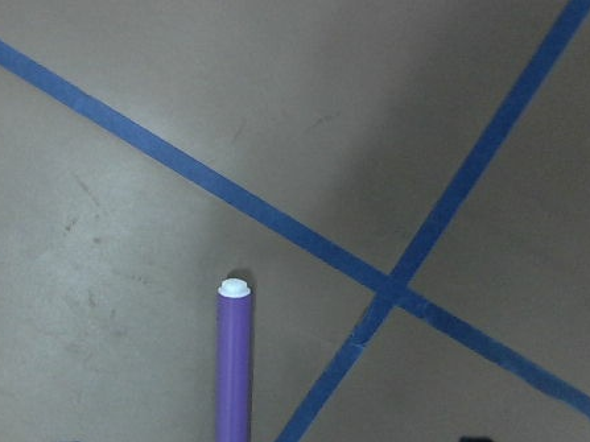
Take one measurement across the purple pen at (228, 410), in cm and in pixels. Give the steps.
Real size ~ 1.7 cm
Edges: (216, 410), (250, 410)
Size in pixels = 250 - 216 = 34 px
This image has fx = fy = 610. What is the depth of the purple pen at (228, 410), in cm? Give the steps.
Distance = focal length * real size / size in pixels = 610 * 1.7 / 34 = 30.5 cm
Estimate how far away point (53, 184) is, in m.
0.29
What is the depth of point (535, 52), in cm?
26.6
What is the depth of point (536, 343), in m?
0.29
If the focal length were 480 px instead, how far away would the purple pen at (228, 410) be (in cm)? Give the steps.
Distance = focal length * real size / size in pixels = 480 * 1.7 / 34 = 24.0 cm
